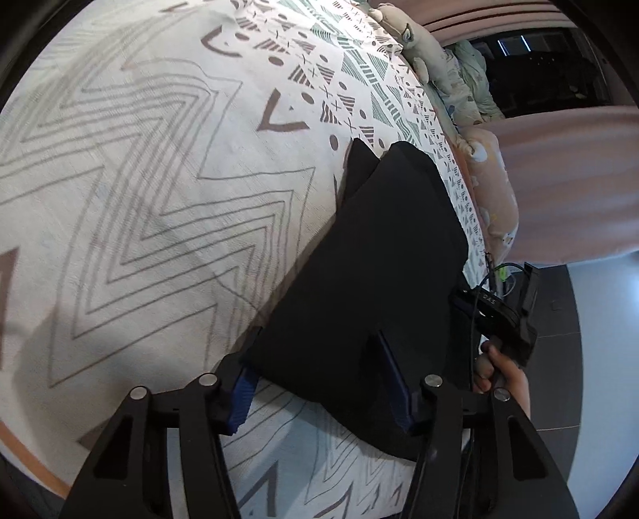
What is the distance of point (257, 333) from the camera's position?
0.344 ft

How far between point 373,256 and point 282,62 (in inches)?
7.03

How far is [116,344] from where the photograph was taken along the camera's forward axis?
0.208ft

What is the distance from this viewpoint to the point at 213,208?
4.00 inches

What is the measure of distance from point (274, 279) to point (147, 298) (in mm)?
63

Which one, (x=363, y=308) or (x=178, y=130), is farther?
(x=363, y=308)

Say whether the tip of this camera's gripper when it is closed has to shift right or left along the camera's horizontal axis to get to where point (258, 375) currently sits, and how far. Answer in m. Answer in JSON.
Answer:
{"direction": "left", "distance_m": 0.026}

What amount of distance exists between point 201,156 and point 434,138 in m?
0.629

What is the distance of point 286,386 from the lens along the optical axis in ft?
0.340

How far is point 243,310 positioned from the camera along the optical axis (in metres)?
0.107

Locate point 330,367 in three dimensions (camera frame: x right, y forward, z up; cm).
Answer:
(0.6, 11.8, -4.9)

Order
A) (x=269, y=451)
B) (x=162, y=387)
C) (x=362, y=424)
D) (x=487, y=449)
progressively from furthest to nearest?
(x=362, y=424) > (x=269, y=451) > (x=162, y=387) > (x=487, y=449)

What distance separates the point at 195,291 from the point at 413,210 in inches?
7.56

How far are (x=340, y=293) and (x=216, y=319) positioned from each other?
68 mm

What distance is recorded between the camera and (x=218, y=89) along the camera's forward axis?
0.104 meters

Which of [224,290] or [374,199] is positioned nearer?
[224,290]

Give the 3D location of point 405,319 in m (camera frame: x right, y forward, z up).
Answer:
(0.066, 0.176, -0.037)

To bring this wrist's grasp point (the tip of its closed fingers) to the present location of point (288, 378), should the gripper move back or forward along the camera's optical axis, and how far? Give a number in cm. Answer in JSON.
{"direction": "back", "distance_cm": 2.7}

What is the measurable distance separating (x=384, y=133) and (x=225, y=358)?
0.321 m

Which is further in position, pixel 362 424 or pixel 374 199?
pixel 374 199

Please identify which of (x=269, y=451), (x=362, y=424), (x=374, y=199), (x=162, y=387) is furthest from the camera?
(x=374, y=199)

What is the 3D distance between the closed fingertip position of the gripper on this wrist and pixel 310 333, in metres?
0.015

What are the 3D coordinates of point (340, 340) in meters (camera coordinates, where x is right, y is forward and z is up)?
(0.012, 0.126, -0.037)

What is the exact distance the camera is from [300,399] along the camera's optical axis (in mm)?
119

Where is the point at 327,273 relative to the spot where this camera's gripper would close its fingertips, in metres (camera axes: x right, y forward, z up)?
(0.005, 0.003, 0.033)

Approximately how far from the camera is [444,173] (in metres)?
0.491

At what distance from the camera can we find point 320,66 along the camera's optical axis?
0.649 feet
